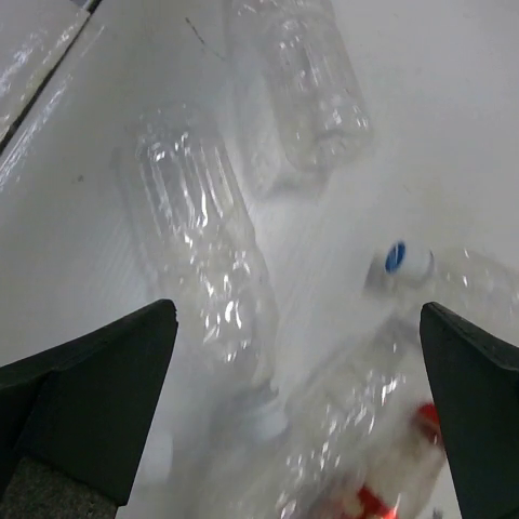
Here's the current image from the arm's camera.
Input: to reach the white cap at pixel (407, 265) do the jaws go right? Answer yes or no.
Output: Yes.
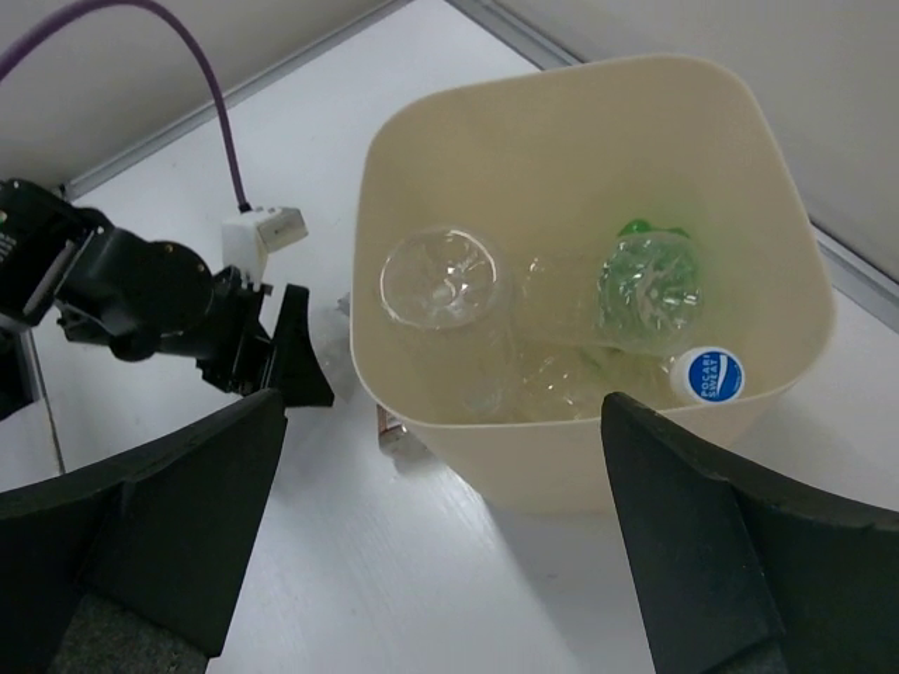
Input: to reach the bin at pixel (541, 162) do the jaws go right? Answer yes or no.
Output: Yes.
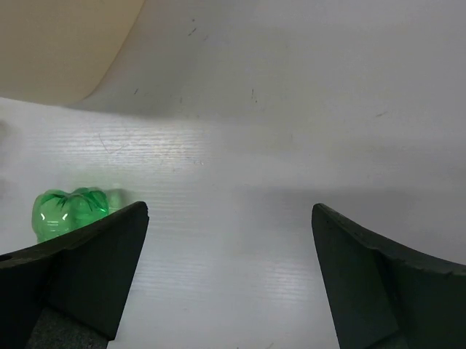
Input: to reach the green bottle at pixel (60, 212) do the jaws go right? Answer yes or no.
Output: No.
